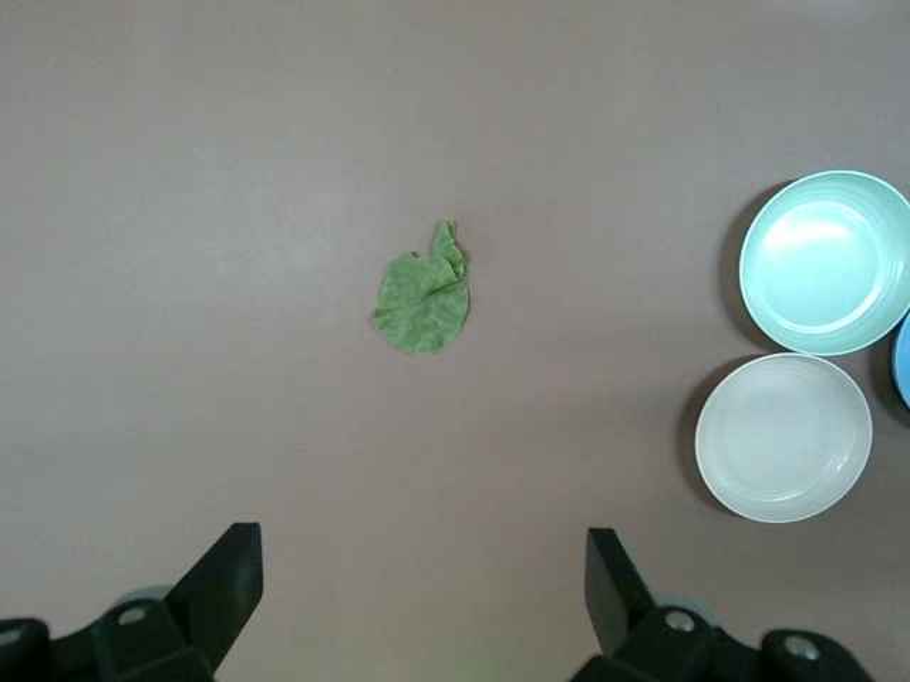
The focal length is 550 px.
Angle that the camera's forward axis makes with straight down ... 7 degrees
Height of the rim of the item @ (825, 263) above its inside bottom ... 1.8 cm
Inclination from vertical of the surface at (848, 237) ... 89 degrees
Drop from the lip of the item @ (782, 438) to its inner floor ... 1.7 cm
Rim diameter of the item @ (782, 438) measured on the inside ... 18.3 cm
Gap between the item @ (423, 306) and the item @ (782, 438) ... 28.8 cm
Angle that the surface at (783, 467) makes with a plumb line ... 89 degrees
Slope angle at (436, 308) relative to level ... 5 degrees
